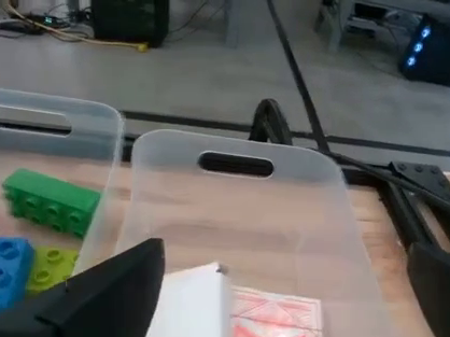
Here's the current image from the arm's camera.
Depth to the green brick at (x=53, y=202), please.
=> 240 mm.
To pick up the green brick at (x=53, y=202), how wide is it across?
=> 33 mm.
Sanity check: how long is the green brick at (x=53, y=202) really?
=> 66 mm.
